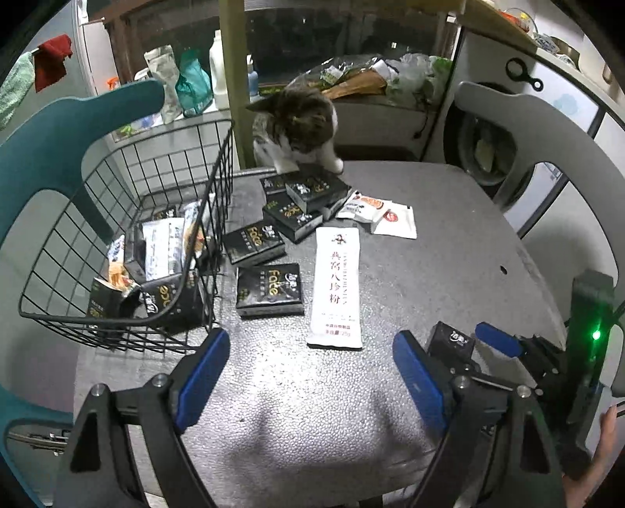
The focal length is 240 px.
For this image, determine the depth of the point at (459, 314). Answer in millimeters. 235 mm.
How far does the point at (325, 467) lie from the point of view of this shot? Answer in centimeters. 15.5 cm.
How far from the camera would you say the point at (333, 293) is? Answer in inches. 9.5 in.
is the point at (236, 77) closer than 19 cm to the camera Nope.
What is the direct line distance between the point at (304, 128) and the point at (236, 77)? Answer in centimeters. 28.6 cm.
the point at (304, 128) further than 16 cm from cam Yep.
